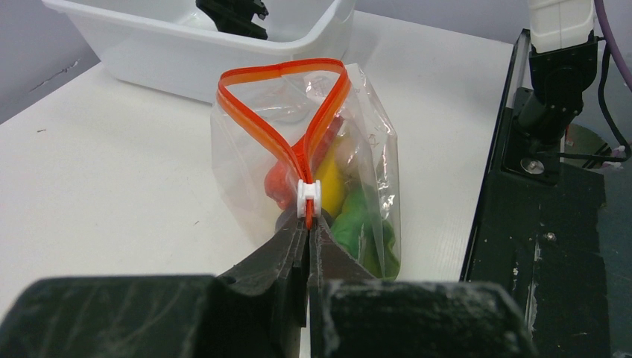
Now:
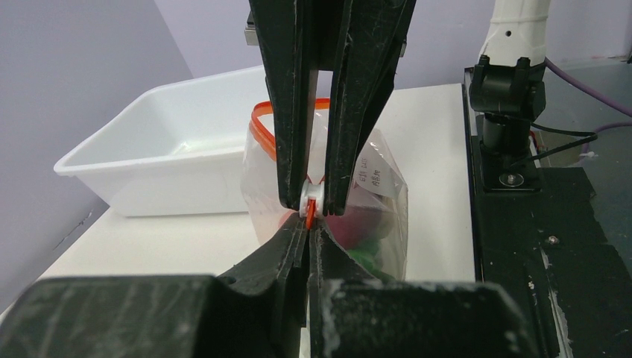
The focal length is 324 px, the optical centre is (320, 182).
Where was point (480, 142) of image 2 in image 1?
[514, 117]
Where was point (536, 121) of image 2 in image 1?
[576, 113]
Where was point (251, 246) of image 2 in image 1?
[250, 152]
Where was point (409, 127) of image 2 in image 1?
[445, 77]
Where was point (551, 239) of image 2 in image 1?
[549, 236]
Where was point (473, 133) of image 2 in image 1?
[509, 105]
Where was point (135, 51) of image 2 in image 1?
out of view
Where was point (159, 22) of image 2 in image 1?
out of view
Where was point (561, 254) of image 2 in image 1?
[553, 252]
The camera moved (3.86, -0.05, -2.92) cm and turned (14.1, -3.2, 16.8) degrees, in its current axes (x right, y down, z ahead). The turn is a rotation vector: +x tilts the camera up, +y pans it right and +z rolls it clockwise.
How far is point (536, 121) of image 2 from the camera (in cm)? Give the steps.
Same point in image 1: (576, 113)
Lens distortion: small
Without the rotation = (576, 113) rotated by (-14.1, 3.2, -16.8) degrees = (573, 119)
Disparity in x = 573 − 536 = 37 px
Pixels from centre = 573 − 320 = 253 px
Depth = (focal length × move right − pixels from centre × move ahead) / disparity = (324 × 3.86 − 253 × (-2.92)) / 37 = (1250.64 − (-738.76)) / 37 = 1989.4 / 37 = 53.8 cm
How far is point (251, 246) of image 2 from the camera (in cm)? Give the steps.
Same point in image 1: (250, 152)
Lens distortion: small
Without the rotation = (250, 152) rotated by (-14.1, 3.2, -16.8) degrees = (274, 250)
Disparity in x = 274 − 251 = 23 px
Pixels from centre = 274 − 320 = -46 px
Depth = (focal length × move right − pixels from centre × move ahead) / disparity = (324 × 3.86 − (-46) × (-2.92)) / 23 = (1250.64 − 134.32) / 23 = 1116.32 / 23 = 48.5 cm
